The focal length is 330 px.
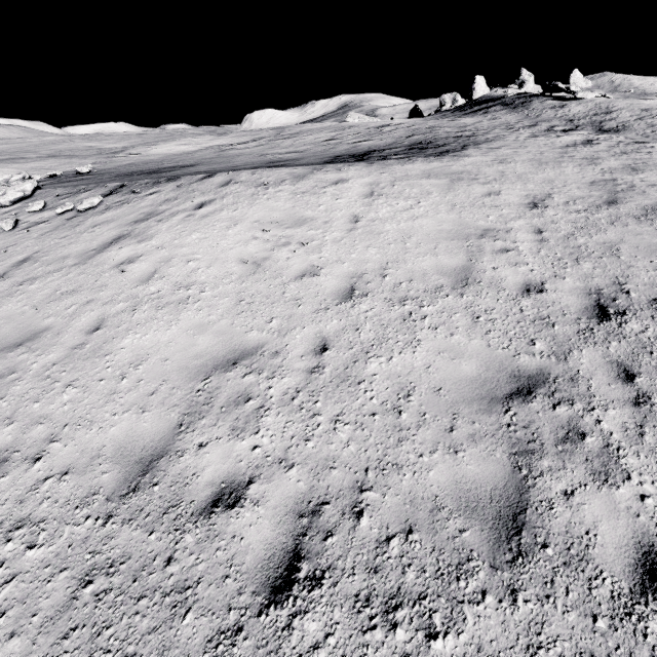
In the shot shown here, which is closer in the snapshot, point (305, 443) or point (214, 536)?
point (214, 536)

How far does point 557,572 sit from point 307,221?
24.4 feet

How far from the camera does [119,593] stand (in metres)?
3.13

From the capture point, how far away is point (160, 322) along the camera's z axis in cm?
579

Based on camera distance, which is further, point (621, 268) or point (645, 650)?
point (621, 268)

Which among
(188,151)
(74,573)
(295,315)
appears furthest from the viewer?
(188,151)

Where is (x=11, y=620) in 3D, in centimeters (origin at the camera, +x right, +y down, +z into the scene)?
(-295, 272, 306)

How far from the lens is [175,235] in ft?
25.5

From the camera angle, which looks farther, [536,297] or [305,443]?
[536,297]

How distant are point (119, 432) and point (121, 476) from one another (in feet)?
2.10

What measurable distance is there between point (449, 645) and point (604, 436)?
278cm

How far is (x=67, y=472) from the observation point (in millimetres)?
4051

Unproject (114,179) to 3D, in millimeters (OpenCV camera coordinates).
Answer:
(-8704, -6074, 13359)

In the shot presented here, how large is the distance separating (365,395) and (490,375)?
1.74 m

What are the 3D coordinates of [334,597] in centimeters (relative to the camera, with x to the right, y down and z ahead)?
(5, 240, 293)

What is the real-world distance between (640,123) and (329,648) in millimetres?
28703

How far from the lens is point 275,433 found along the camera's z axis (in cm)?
419

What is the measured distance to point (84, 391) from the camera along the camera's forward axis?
16.0 feet

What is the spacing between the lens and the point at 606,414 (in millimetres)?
3953

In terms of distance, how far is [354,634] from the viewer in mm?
2732

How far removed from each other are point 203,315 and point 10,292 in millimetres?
4840

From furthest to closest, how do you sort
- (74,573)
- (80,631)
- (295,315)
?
1. (295,315)
2. (74,573)
3. (80,631)

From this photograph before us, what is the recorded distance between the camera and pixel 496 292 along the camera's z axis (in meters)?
5.80
